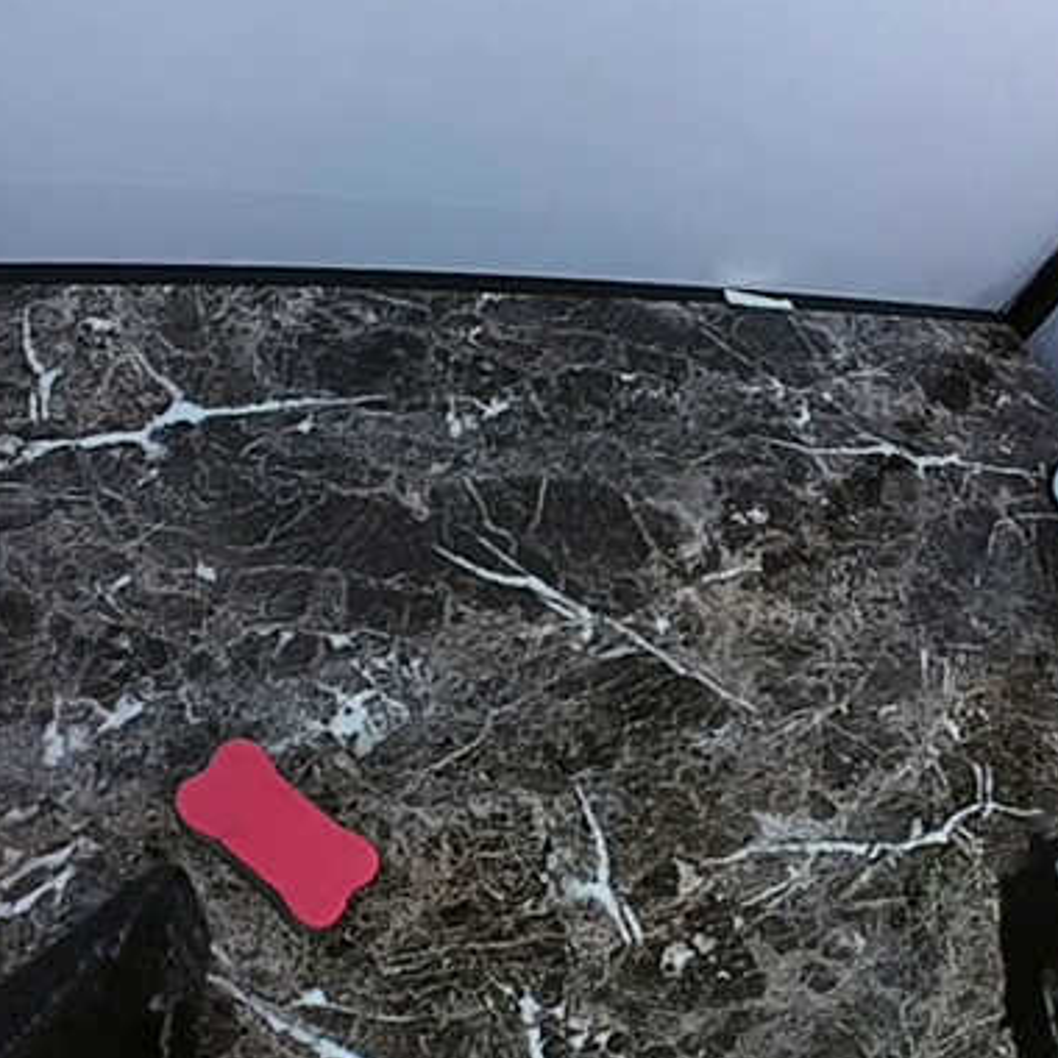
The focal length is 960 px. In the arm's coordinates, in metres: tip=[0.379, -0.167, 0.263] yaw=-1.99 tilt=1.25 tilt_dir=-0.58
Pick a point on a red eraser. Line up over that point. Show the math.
Red eraser: pixel (235, 803)
Spot straight below the gripper: below the image
Error right in the image ≈ -0.032 m
Error up in the image ≈ 0.091 m
Image right, in the arm's axes = (cos(yaw), sin(yaw)) = (cos(-1.99), sin(-1.99)) = (-0.407, -0.913)
Image up, in the arm's axes = (-sin(yaw), cos(yaw)) = (0.913, -0.407)
Move = error right × image right + error up × image up = -0.032 × (-0.407, -0.913) + 0.091 × (0.913, -0.407) = (0.096, -0.008) m
Goal = tip + move = (0.379, -0.167) + (0.096, -0.008) = (0.475, -0.175) m
Length of the move = √(0.096² + (-0.008)²) = 0.096 m
Lined up already (within 0.02 m)? 0.096 ≥ 0.02, so no
